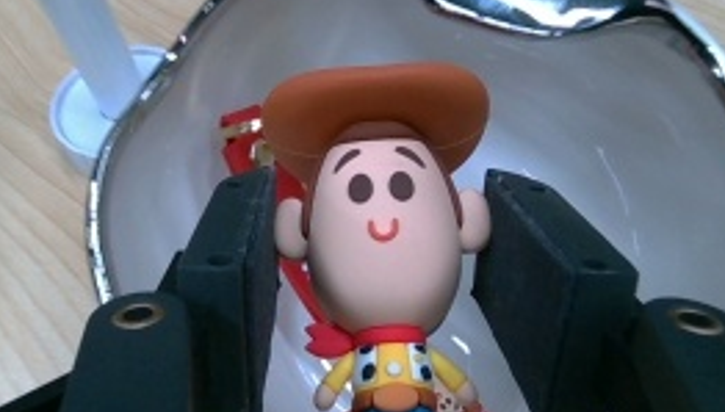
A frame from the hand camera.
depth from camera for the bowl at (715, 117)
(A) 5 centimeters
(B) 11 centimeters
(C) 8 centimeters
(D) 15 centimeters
B
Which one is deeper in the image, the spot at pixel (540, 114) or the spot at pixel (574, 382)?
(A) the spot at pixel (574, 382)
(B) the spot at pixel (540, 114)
B
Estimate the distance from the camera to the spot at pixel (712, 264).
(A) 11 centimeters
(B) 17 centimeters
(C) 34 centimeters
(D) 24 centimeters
A
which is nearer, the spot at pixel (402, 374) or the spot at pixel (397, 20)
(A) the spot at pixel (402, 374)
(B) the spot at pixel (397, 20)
A
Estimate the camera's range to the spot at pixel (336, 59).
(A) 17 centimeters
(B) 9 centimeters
A
